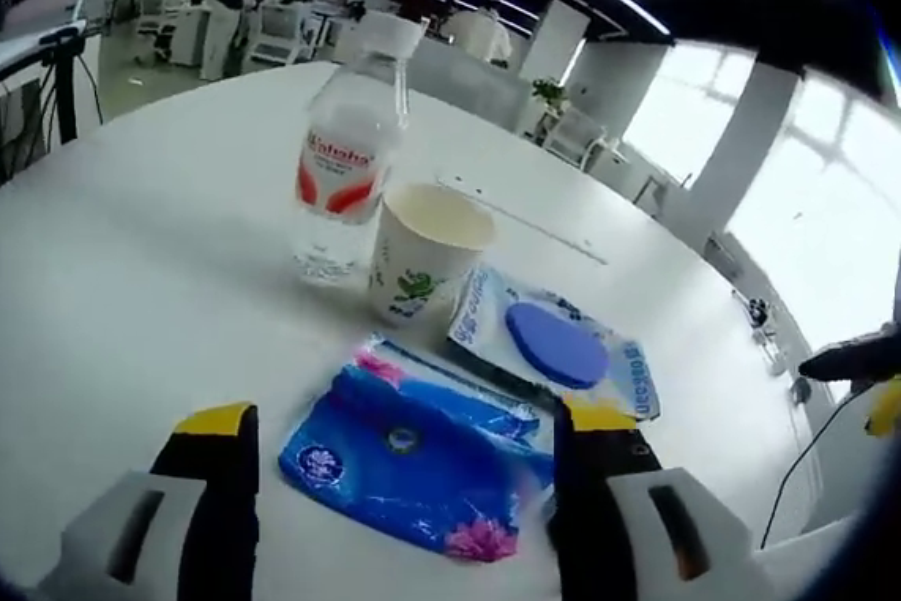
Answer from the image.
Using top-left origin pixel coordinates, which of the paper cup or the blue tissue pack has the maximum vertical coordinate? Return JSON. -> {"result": "the blue tissue pack"}
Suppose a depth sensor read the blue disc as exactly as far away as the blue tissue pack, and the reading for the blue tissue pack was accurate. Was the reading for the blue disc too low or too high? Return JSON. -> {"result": "too low"}
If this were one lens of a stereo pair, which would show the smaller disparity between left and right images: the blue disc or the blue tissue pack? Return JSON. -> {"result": "the blue disc"}
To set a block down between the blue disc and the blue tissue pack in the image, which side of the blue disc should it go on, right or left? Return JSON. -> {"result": "left"}
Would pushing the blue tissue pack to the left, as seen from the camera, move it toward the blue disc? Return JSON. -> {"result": "no"}
